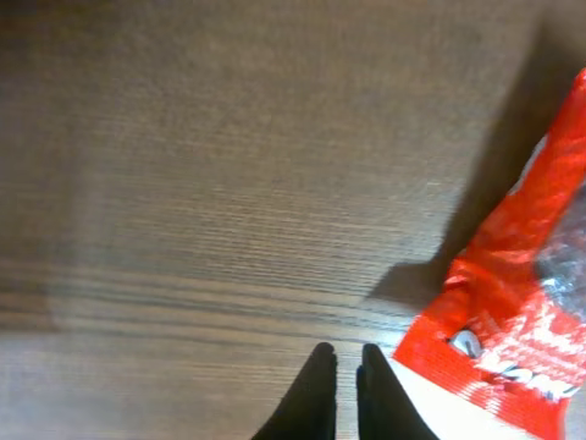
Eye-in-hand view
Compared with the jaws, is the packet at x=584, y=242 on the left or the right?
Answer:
right
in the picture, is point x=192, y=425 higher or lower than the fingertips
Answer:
lower
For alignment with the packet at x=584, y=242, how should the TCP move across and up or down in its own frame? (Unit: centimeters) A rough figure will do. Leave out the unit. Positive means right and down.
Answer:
[12, 2]
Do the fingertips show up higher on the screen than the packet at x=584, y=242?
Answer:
no
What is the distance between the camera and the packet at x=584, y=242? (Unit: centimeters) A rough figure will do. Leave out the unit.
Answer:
19
